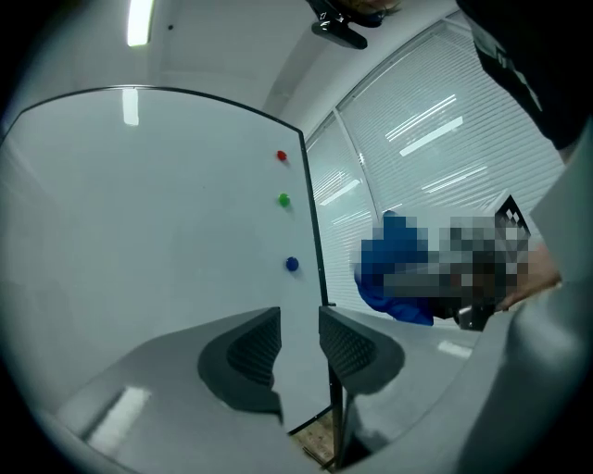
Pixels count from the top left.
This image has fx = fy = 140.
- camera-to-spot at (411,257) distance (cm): 11.5
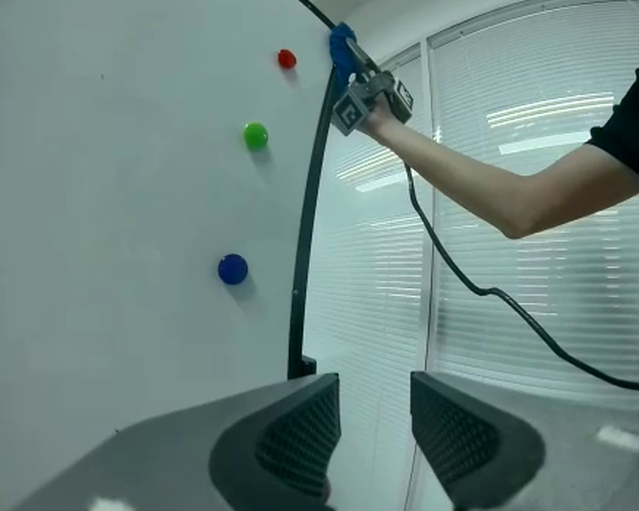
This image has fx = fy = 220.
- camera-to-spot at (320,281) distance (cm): 103.5
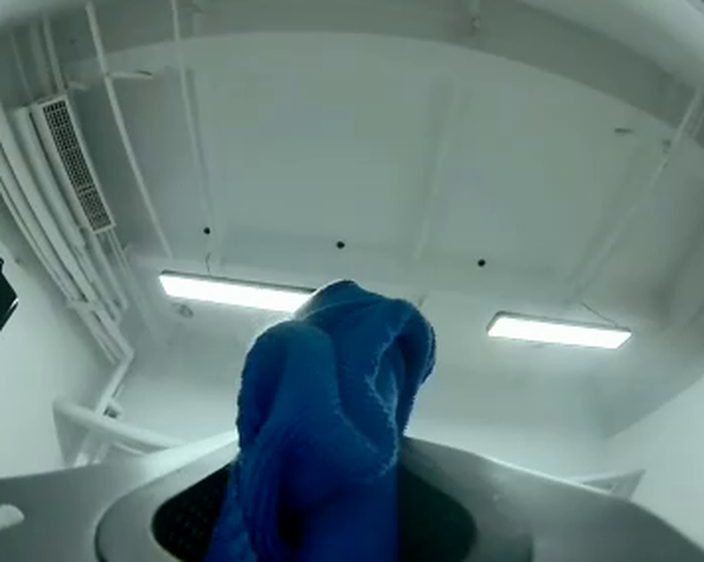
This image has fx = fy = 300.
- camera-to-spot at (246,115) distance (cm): 146.3
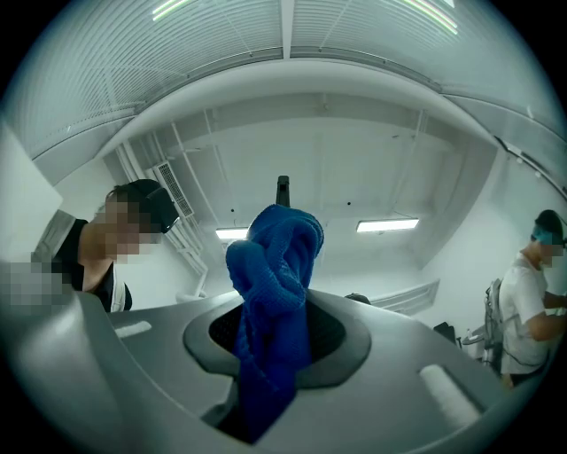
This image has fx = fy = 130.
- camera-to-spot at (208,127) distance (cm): 137.1
